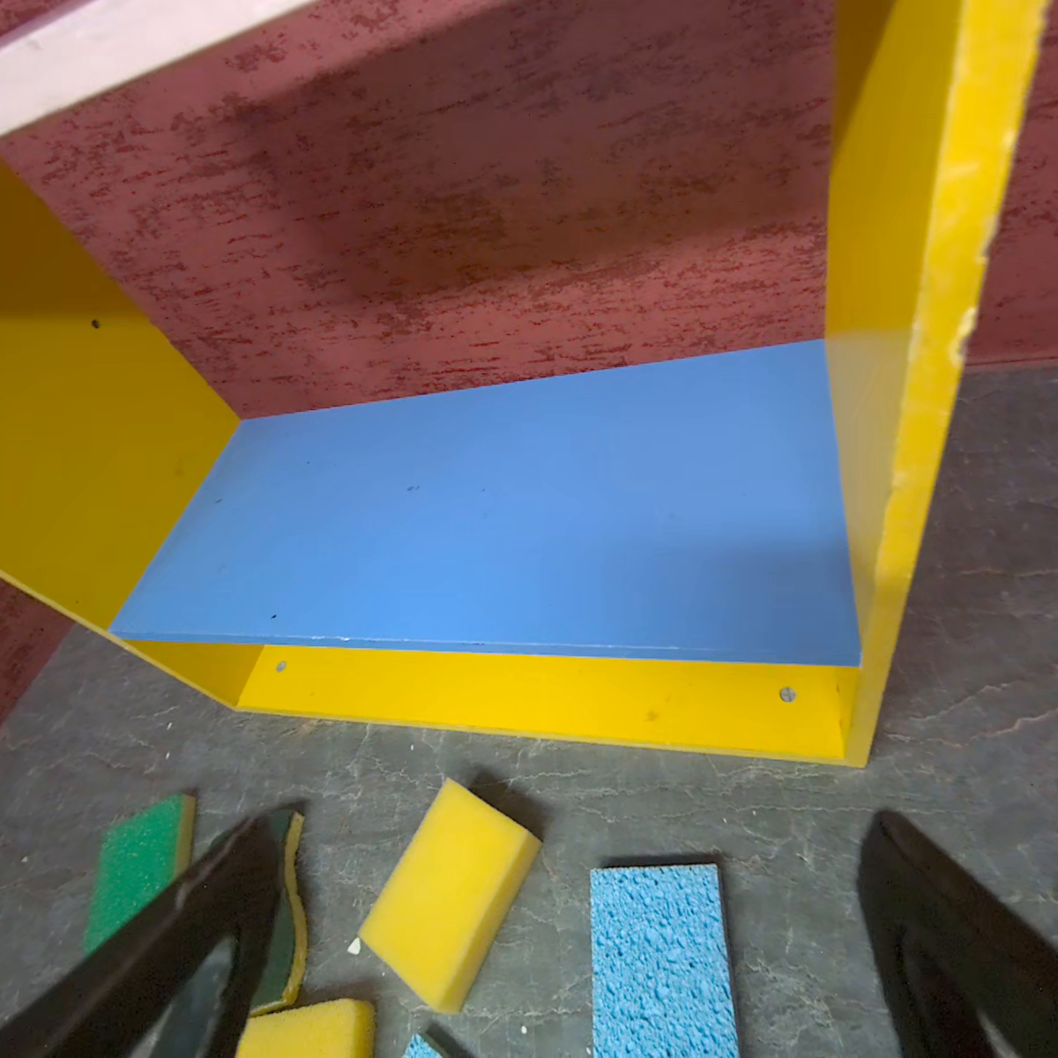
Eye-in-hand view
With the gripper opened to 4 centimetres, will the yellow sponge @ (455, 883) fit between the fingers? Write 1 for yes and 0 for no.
0
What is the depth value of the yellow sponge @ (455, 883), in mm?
365 millimetres or so.
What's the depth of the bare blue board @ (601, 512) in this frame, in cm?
The bare blue board @ (601, 512) sits about 34.6 centimetres away.
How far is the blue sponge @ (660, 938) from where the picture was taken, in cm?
The camera is 33.1 centimetres from the blue sponge @ (660, 938).
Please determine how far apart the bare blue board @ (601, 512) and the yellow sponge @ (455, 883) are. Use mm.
Best guess: 231 millimetres.
